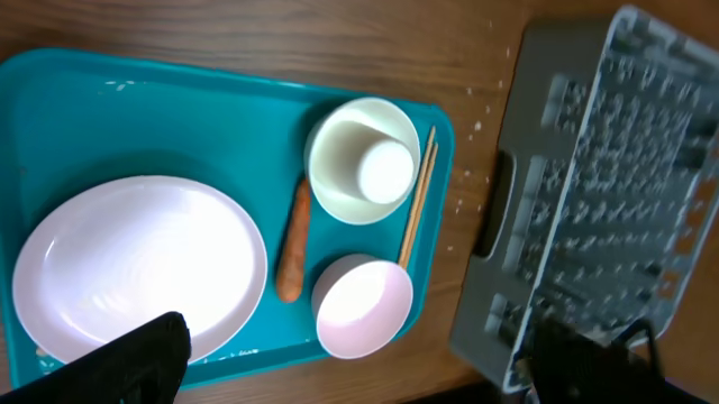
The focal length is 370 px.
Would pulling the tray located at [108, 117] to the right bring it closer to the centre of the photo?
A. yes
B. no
A.
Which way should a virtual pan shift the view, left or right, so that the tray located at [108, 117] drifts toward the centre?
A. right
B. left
B.
